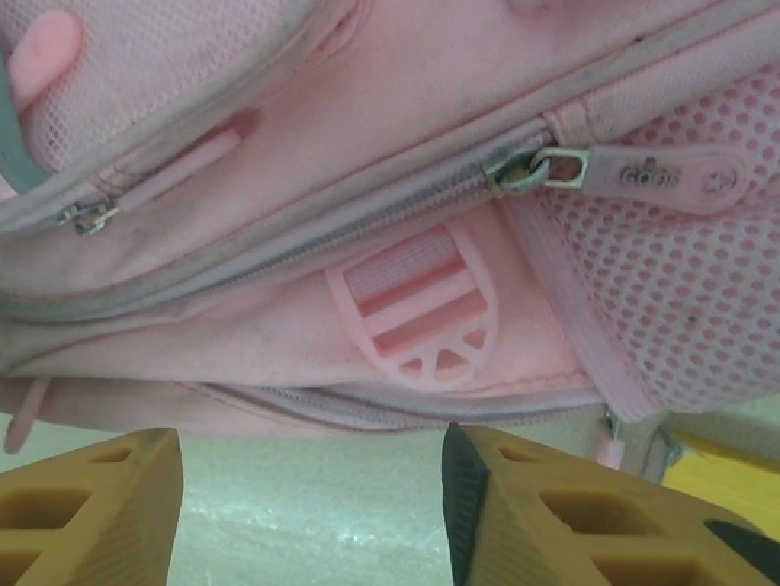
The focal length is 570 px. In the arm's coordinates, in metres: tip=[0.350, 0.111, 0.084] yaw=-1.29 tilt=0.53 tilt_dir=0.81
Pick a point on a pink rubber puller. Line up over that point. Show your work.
Pink rubber puller: pixel (664, 176)
Going straight down, the gripper lands at: (369, 387)
Offset right in the picture ~ 0.058 m
Offset up in the picture ~ 0.047 m
Picture right, in the arm's axes = (cos(yaw), sin(yaw)) = (cos(-1.29), sin(-1.29)) = (0.277, -0.961)
Picture up, in the arm's axes = (-sin(yaw), cos(yaw)) = (0.961, 0.277)
Move = offset right * picture right + offset up * picture up = 0.058 * (0.277, -0.961) + 0.047 * (0.961, 0.277) = (0.061, -0.043) m
Goal = tip + move = (0.350, 0.111) + (0.061, -0.043) = (0.411, 0.068) m
Distance to move = sqrt(0.061**2 + (-0.043)**2) = 0.075 m
Lined up to begin with (within 0.02 m)? 0.075 >= 0.02, so no
